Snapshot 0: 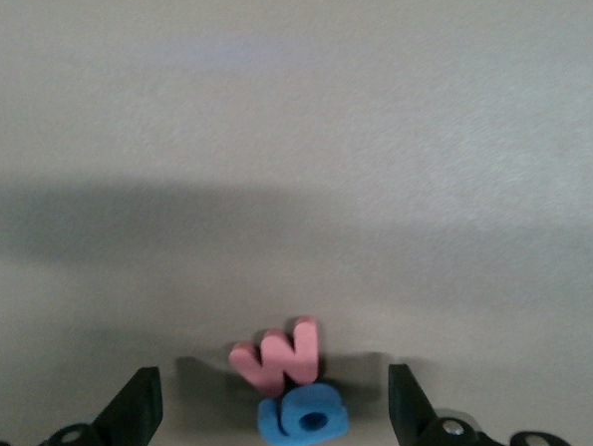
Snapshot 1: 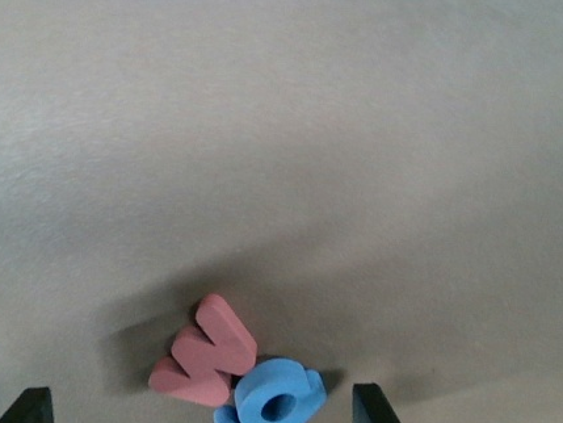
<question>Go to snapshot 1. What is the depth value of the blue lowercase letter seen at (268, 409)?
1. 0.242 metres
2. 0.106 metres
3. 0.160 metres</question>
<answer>3.</answer>
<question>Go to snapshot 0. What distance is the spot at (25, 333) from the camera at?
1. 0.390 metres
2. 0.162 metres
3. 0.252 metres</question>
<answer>2.</answer>
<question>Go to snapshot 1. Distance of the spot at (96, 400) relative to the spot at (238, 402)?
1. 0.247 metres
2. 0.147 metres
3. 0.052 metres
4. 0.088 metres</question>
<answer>3.</answer>
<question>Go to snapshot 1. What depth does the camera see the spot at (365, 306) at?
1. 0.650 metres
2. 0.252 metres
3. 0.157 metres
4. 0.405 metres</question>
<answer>3.</answer>
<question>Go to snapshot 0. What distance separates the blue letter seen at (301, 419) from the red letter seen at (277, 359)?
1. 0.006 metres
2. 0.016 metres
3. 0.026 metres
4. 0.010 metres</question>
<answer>3.</answer>
